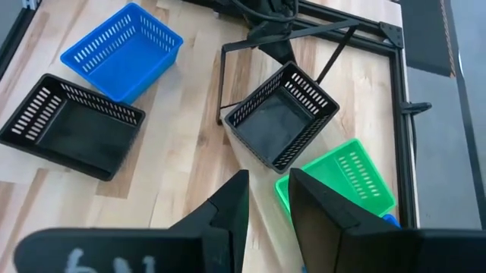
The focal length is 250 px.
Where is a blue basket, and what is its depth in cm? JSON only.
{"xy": [122, 56], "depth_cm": 44.9}
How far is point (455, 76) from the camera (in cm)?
175.0
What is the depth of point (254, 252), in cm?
39.9
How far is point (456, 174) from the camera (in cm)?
146.3
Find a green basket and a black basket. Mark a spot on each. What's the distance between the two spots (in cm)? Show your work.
Green basket: at (343, 169), depth ≈ 42.2 cm
Black basket: at (281, 117), depth ≈ 44.9 cm
Offset in the image plane ≈ 13.9 cm
Depth offset = 44.9 - 42.2 = 2.7 cm
Total distance = √(offset in the image plane² + depth offset²) = √(13.9² + 2.7²) = 14.2 cm
